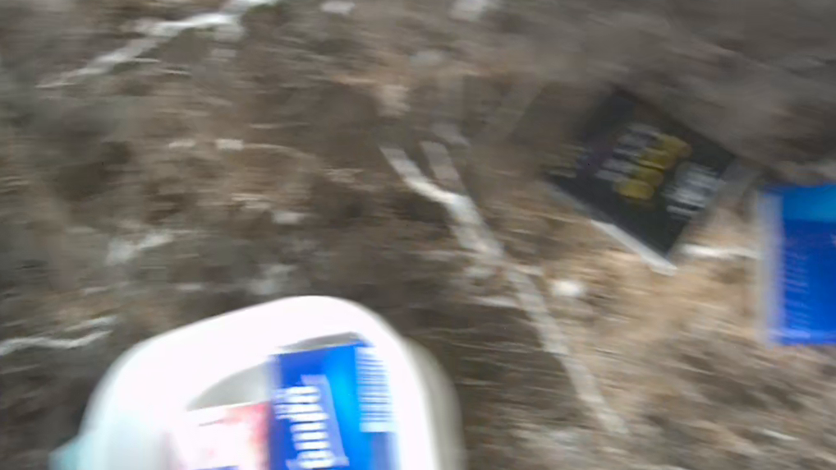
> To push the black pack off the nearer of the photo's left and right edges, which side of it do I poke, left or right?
left
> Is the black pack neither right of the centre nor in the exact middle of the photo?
no
